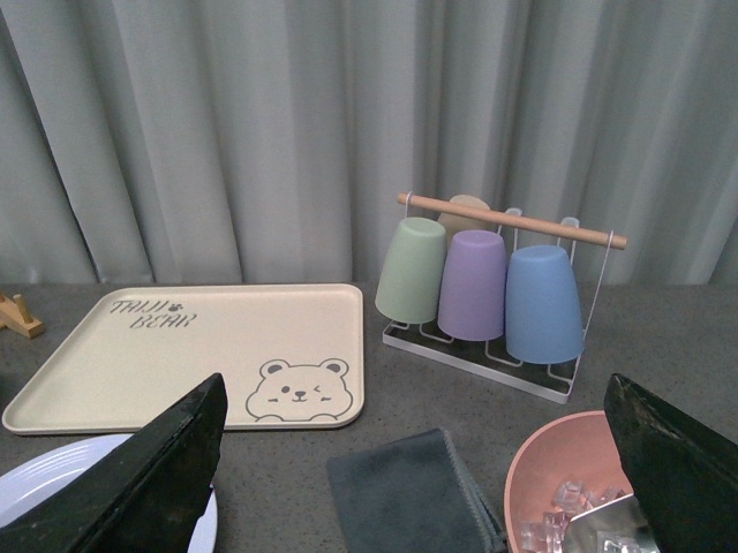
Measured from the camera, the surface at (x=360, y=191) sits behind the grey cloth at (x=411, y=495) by 0.290 meters.
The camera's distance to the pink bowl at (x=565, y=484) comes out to 0.367 meters.
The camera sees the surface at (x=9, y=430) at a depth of 0.468 meters.
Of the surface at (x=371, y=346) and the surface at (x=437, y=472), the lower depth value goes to the surface at (x=437, y=472).
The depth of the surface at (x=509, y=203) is 0.716 meters.
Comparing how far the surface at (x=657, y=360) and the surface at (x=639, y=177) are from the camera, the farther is the surface at (x=639, y=177).
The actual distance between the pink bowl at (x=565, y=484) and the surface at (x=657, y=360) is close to 0.288 meters.
